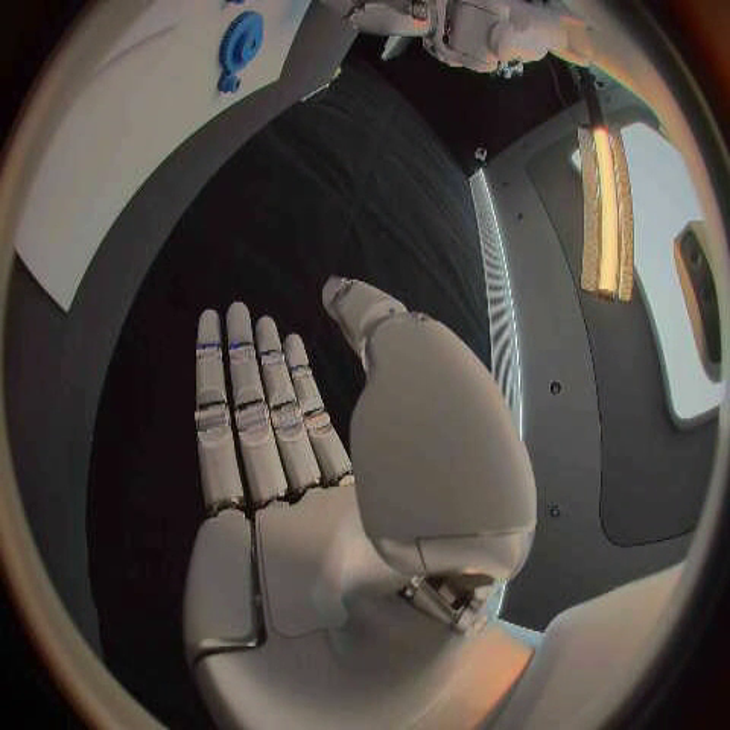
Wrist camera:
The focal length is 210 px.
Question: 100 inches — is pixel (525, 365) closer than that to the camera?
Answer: yes

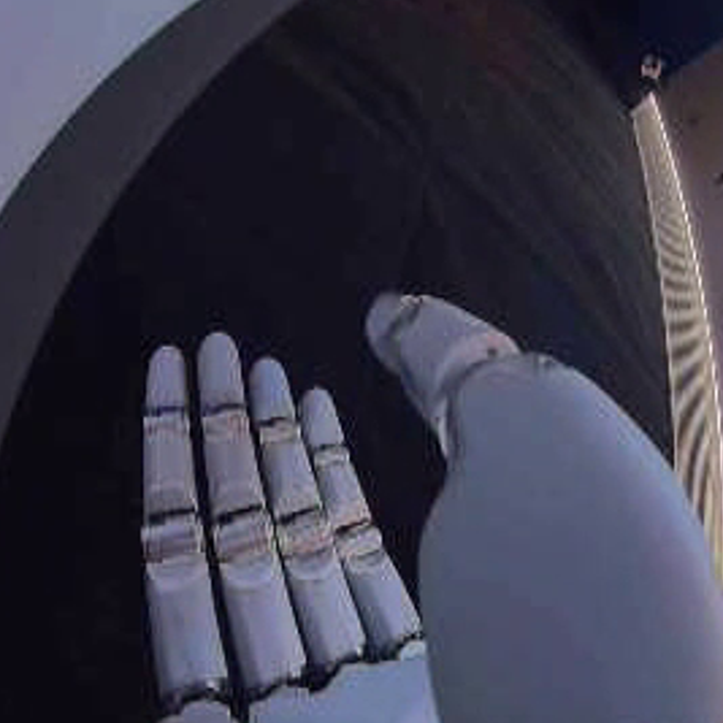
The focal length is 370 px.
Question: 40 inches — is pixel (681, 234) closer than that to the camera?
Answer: no

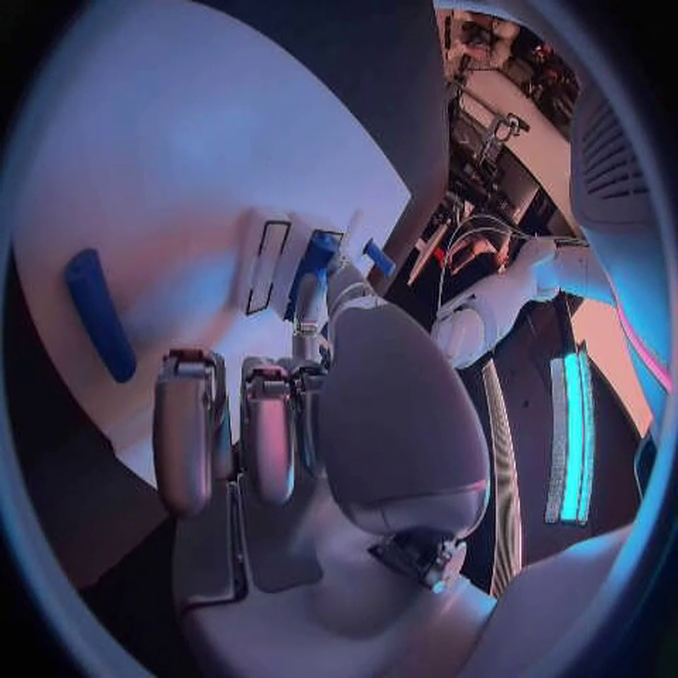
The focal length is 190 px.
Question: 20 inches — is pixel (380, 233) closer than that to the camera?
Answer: yes

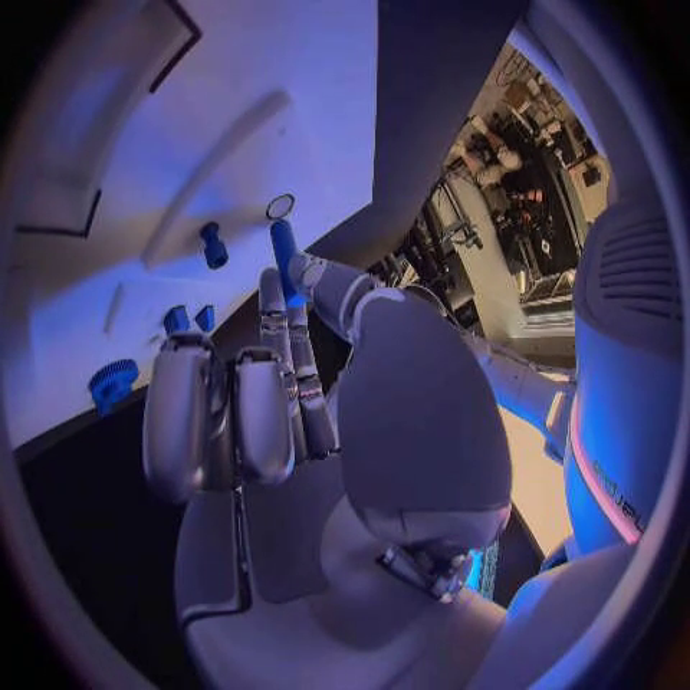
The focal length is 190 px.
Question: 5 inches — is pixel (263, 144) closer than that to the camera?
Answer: yes

